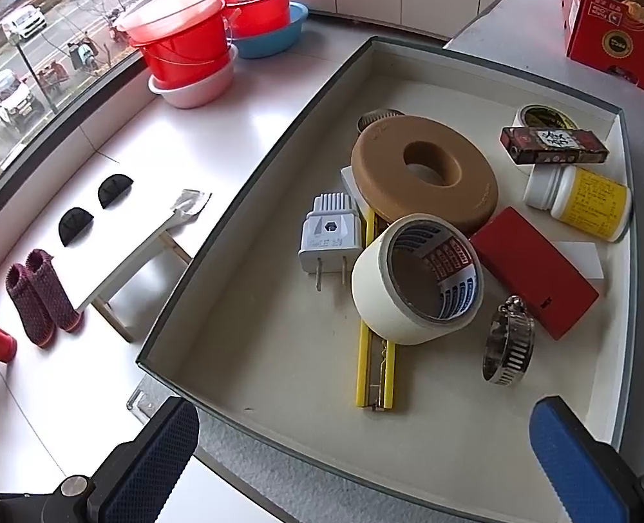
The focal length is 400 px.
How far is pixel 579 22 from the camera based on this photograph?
0.275 m

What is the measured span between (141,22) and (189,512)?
1.225m

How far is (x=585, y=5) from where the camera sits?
0.841 feet

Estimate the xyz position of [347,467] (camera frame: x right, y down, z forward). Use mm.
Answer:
(9, 89, 155)

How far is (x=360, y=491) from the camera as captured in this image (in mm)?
150

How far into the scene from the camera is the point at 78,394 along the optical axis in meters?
0.757

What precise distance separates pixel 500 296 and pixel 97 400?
868mm

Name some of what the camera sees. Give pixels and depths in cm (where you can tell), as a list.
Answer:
- yellow cutter [373, 370]: 16.9 cm
- hose clamp [509, 341]: 14.1 cm
- red case [534, 274]: 16.9 cm
- plug adapter [331, 235]: 19.4 cm
- tape roll [415, 280]: 19.1 cm
- brown foam ring [425, 174]

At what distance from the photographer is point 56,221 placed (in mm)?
1068

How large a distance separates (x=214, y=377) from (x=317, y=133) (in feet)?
0.534

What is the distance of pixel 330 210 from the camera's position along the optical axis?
0.203m

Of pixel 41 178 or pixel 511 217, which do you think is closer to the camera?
pixel 511 217

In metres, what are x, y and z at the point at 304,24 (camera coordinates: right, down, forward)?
(-0.095, -0.999, 1.460)

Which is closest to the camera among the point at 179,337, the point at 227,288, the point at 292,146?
the point at 179,337

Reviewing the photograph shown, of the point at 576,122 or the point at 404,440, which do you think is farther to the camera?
the point at 576,122

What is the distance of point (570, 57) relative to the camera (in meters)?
0.313

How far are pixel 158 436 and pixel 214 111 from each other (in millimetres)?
1279

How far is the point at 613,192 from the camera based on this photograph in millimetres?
170
